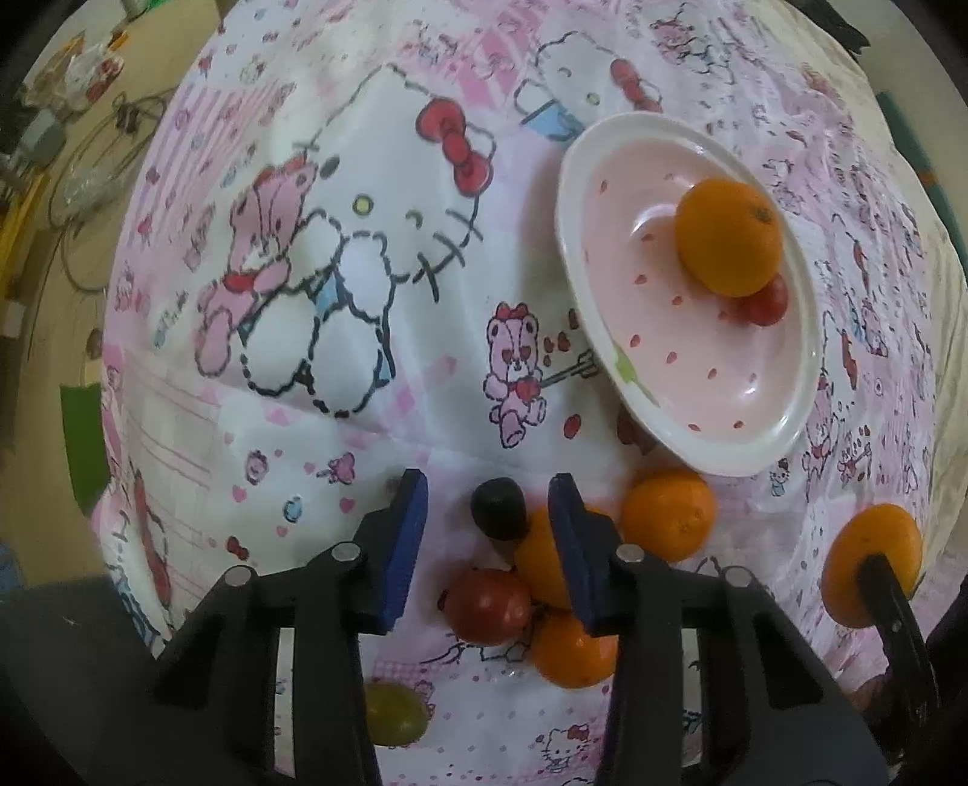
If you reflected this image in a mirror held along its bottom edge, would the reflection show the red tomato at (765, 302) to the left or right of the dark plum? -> right
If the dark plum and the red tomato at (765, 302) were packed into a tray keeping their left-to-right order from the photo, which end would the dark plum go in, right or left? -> left
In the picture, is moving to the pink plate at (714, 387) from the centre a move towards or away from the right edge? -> towards
